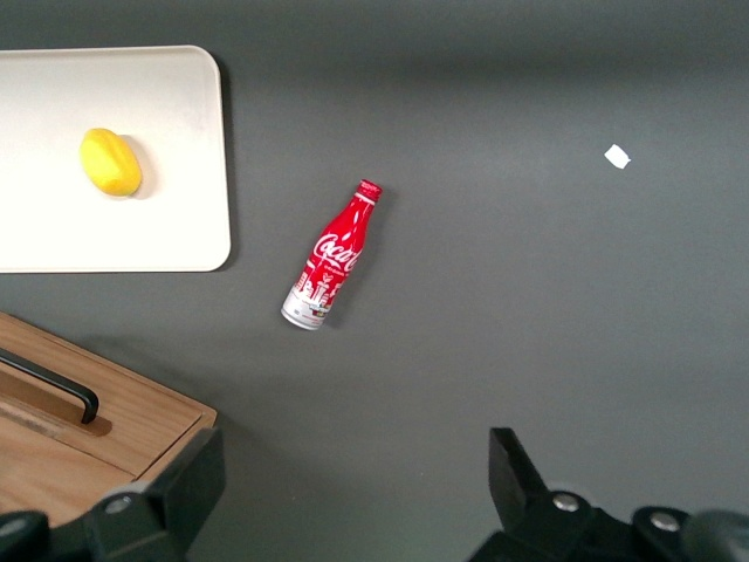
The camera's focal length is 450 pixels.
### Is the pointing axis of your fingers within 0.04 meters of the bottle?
no

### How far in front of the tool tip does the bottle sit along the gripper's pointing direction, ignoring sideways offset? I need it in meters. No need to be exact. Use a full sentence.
The bottle lies ahead of the gripper tips, along the gripper axis, by 0.37 meters.

